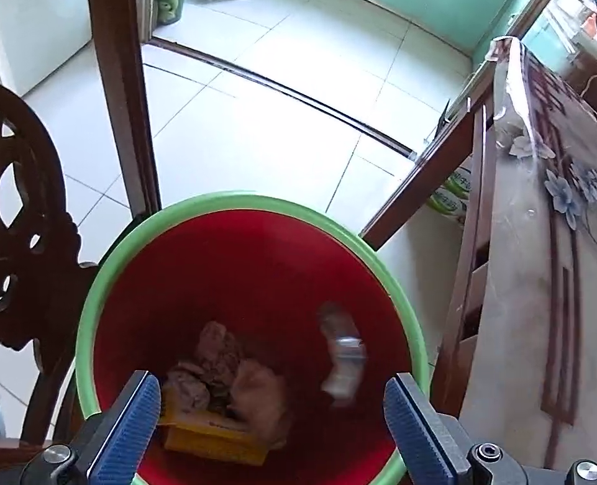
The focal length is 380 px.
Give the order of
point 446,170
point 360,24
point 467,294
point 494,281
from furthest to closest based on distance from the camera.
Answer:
1. point 360,24
2. point 446,170
3. point 467,294
4. point 494,281

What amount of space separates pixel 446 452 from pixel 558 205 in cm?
30.9

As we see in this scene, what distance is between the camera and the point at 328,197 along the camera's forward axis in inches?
46.52

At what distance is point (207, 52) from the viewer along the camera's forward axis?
1405 mm

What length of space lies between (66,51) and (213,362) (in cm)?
141.6

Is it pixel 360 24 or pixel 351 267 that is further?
pixel 360 24

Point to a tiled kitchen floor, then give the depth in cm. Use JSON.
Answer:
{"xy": [277, 51], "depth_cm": 152.9}

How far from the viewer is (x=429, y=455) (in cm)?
7.5

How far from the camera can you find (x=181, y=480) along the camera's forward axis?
0.815ft

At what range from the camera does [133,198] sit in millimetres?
419

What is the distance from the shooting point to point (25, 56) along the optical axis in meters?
0.961

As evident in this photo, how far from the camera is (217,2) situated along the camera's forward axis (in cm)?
165.1

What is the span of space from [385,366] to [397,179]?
112.3 centimetres

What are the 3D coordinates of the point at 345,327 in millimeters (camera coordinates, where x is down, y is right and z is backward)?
(73, 41, -324)

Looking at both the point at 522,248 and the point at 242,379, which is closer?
the point at 522,248

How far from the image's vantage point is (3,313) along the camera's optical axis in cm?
22.9

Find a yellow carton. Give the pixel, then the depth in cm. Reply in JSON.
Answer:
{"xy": [215, 439], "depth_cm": 35.6}

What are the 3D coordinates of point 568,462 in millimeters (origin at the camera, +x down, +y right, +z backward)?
(136, 180, -170)

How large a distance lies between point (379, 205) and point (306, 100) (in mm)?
506

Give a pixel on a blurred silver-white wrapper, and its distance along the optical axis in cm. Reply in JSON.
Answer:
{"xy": [342, 355], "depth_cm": 31.9}
